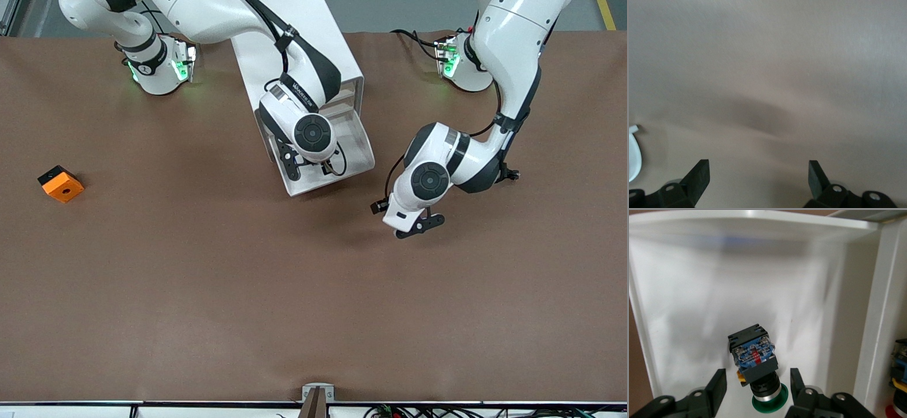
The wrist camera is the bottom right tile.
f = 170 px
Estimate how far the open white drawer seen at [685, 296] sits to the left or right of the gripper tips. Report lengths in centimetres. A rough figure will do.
Left 6 centimetres
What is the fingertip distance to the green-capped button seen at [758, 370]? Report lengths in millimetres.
16 millimetres
